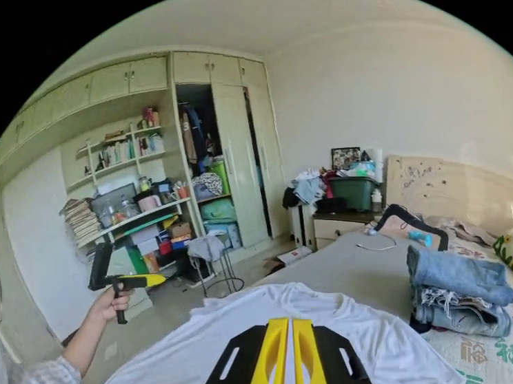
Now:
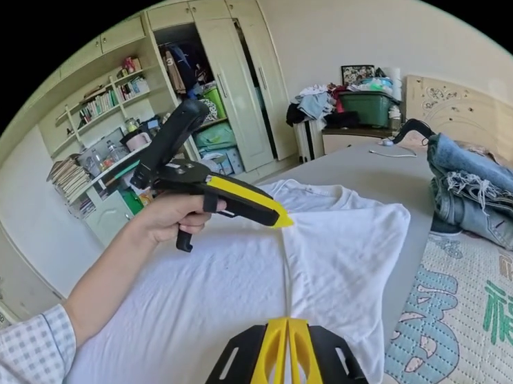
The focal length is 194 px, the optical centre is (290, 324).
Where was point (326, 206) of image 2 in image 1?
[331, 310]
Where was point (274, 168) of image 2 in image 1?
[269, 245]
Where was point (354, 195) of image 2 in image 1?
[352, 302]
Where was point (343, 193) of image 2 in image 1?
[344, 300]
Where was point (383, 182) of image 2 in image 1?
[371, 284]
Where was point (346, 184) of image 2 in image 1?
[344, 290]
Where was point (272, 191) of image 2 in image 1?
[284, 292]
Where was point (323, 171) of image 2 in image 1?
[321, 270]
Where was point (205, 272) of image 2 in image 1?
hidden
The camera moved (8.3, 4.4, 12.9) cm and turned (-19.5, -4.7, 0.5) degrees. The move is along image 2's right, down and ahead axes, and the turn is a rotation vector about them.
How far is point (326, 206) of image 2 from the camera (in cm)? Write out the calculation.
In image 1: (331, 310)
Lens distortion: too large to triangulate
Depth by eye: about 36.5 cm
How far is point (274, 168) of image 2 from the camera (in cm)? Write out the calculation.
In image 1: (269, 245)
Lens distortion: too large to triangulate
Depth by eye: about 233.3 cm
